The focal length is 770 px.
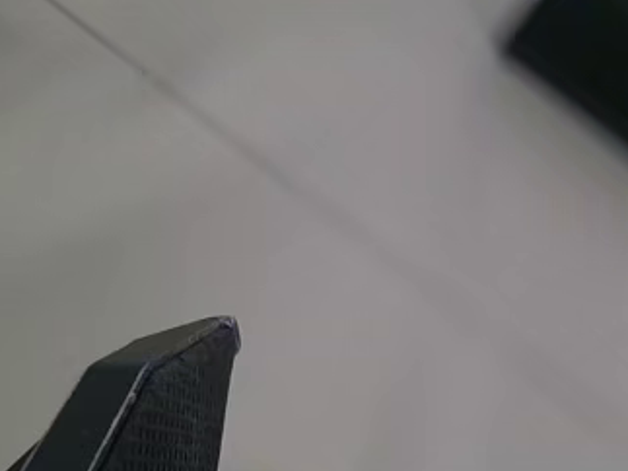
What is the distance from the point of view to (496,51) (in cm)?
51.7

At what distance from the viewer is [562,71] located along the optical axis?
49.0cm

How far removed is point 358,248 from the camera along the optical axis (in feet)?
0.954

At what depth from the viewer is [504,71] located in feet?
1.648

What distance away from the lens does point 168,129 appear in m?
0.293

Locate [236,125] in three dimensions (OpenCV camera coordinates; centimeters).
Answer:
(-3.0, -4.3, 31.4)

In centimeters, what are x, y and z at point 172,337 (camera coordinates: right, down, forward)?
(-1.6, 1.2, 8.9)

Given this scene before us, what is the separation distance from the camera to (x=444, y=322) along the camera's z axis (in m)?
0.281

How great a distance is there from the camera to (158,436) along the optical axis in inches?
2.97

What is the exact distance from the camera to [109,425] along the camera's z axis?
68mm

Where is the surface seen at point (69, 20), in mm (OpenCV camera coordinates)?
(-94, -83, 313)

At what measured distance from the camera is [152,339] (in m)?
0.089
